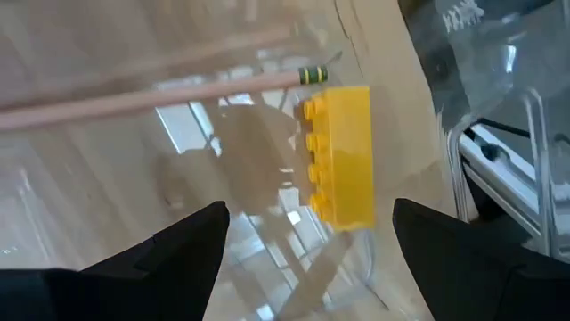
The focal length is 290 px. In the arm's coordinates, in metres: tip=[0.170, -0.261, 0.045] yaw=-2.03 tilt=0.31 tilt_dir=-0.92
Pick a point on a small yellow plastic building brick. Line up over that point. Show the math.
Small yellow plastic building brick: at (343, 156)
Where the gripper would land: (291, 189)
Error right in the picture ≈ 0.020 m
Error up in the picture ≈ 0.020 m
Picture right, in the arm's axes = (cos(yaw), sin(yaw)) = (cos(-2.03), sin(-2.03)) = (-0.443, -0.896)
Picture up, in the arm's axes = (-sin(yaw), cos(yaw)) = (0.896, -0.443)
Move = error right × picture right + error up × picture up = 0.020 × (-0.443, -0.896) + 0.020 × (0.896, -0.443) = (0.009, -0.027) m
Target = tip + move = (0.170, -0.261) + (0.009, -0.027) = (0.179, -0.288) m
Distance to move = √(0.009² + (-0.027)²) = 0.028 m
Lined up before the move (within 0.02 m)? 0.028 ≥ 0.02, so no
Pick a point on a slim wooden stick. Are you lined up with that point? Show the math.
Slim wooden stick: at (147, 98)
Where the gripper would land: (291, 189)
Error right in the picture ≈ -0.074 m
Error up in the picture ≈ 0.049 m
Picture right, in the arm's axes = (cos(yaw), sin(yaw)) = (cos(-2.03), sin(-2.03)) = (-0.443, -0.896)
Picture up, in the arm's axes = (-sin(yaw), cos(yaw)) = (0.896, -0.443)
Move = error right × picture right + error up × picture up = -0.074 × (-0.443, -0.896) + 0.049 × (0.896, -0.443) = (0.077, 0.045) m
Target = tip + move = (0.170, -0.261) + (0.077, 0.045) = (0.247, -0.216) m
Distance to move = √(0.077² + 0.045²) = 0.089 m
Lined up (within 0.02 m)? 0.089 ≥ 0.02, so no
